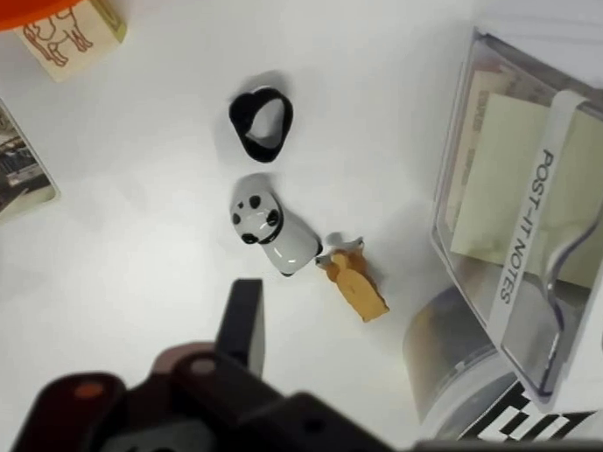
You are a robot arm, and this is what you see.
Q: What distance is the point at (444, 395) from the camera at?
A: 30.4 centimetres
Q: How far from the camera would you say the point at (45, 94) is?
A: 28.2 centimetres
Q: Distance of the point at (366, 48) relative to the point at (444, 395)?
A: 16.7 centimetres
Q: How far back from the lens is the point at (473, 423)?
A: 31.3 centimetres
